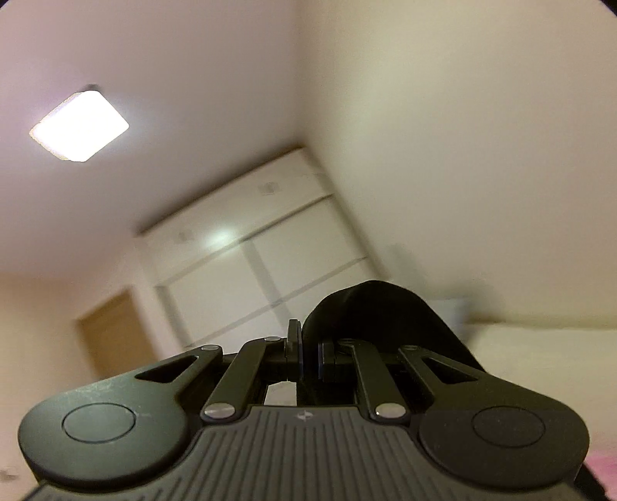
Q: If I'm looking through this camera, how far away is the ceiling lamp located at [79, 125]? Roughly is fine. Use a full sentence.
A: From the viewpoint of this photo, the ceiling lamp located at [79, 125] is 3 ft away.
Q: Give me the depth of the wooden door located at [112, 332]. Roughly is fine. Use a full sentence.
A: Measured from the camera, the wooden door located at [112, 332] is 7 ft away.
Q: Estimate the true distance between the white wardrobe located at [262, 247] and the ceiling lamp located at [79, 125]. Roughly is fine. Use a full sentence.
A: The straight-line distance between the white wardrobe located at [262, 247] and the ceiling lamp located at [79, 125] is 5 ft.
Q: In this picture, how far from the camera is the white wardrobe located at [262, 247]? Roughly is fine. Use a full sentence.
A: The z-distance from the camera to the white wardrobe located at [262, 247] is 7 ft.
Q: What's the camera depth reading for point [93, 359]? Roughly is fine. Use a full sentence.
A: Measured from the camera, point [93, 359] is 7 ft away.
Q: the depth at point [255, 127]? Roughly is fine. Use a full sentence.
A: The camera is separated from point [255, 127] by 7 ft.
